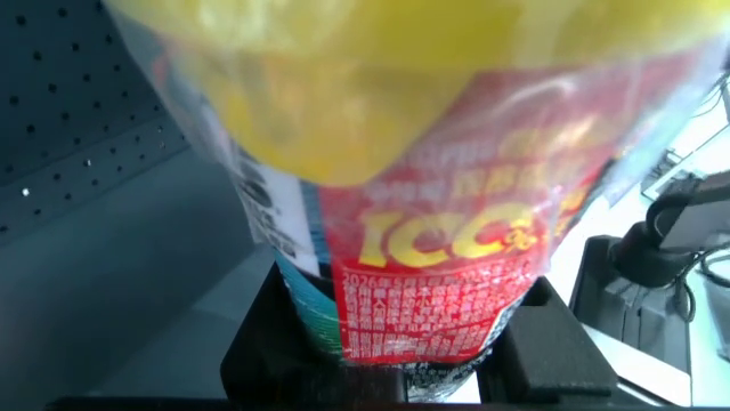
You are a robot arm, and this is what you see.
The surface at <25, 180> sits 26 cm from the camera.
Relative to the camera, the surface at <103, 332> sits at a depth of 26 cm.
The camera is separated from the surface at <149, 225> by 32 cm.
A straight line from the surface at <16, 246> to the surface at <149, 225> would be 9 cm long.
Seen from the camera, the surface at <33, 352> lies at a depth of 24 cm.
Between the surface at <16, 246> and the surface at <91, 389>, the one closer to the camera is the surface at <91, 389>.
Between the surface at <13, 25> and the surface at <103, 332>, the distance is 20 cm.
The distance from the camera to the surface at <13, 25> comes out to 21 cm.
